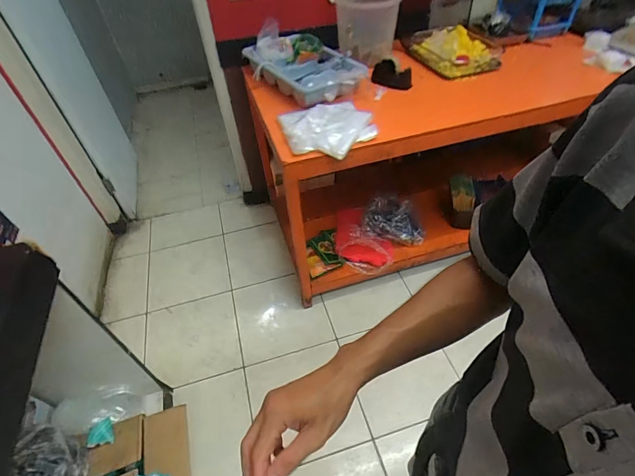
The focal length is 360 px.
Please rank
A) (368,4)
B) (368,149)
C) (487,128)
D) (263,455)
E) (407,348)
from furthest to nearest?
1. (368,4)
2. (487,128)
3. (368,149)
4. (407,348)
5. (263,455)

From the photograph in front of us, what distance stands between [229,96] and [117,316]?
1.136 m

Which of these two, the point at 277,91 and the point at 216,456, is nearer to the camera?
the point at 216,456

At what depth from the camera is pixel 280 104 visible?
1380mm

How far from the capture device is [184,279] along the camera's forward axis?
70.90 inches

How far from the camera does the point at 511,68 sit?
1508 mm

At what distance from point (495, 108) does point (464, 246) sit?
0.628 m

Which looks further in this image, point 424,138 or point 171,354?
point 171,354

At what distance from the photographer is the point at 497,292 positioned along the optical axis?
410mm

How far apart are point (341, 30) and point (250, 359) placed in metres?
1.394

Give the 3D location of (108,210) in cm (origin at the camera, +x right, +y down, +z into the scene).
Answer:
(-105.8, -14.1, 180.2)

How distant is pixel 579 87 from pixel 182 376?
2139mm

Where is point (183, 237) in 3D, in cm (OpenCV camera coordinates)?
(-71.2, -0.4, 189.0)

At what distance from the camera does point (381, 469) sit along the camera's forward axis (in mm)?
1175

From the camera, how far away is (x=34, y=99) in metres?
1.386

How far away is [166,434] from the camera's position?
3.328 ft

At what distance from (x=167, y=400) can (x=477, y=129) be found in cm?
144.9

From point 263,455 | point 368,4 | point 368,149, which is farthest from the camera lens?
point 368,4

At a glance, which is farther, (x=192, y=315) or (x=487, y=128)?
(x=192, y=315)

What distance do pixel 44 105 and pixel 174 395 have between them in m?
1.259

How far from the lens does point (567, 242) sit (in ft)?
0.792

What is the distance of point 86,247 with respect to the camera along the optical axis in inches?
68.26

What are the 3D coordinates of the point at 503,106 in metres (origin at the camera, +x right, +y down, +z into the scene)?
(0.831, -0.587, 1.589)
